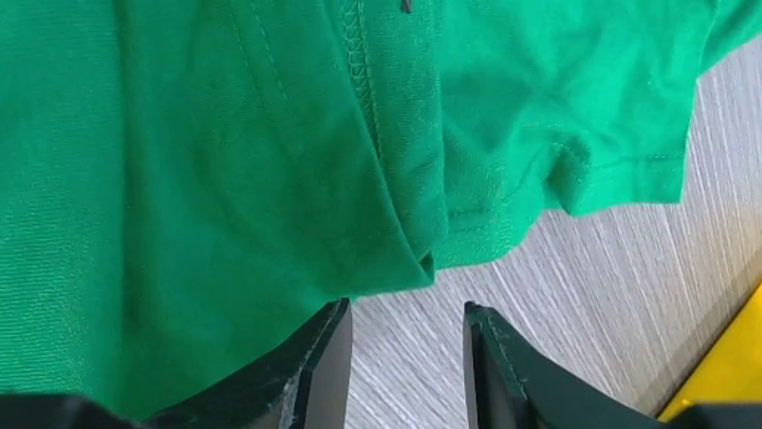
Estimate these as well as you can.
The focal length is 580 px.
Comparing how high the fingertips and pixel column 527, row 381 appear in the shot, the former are higher.
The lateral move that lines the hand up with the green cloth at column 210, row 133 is 41 millimeters left.
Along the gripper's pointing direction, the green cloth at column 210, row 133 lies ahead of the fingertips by 14 millimeters.
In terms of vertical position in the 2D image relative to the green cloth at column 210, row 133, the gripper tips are further down.
